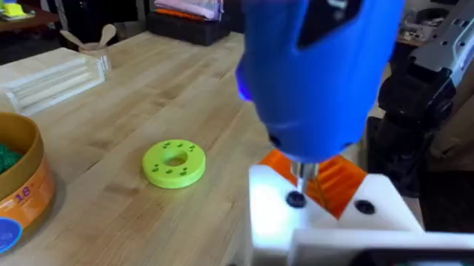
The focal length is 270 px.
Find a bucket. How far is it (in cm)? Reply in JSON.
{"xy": [23, 185], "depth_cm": 26.1}
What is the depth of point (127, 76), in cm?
63.6
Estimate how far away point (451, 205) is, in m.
1.280
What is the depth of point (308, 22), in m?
0.068
